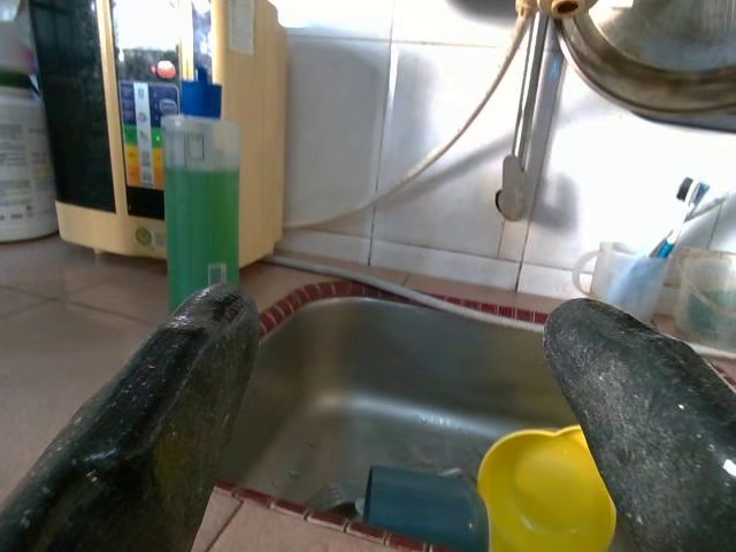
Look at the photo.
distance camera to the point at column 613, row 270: 49 cm.
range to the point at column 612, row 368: 8 cm.
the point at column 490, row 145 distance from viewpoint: 54 cm.
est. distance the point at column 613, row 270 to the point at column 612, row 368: 46 cm.
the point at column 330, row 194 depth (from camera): 60 cm.
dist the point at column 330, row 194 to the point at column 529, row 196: 25 cm.
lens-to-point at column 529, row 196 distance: 54 cm.
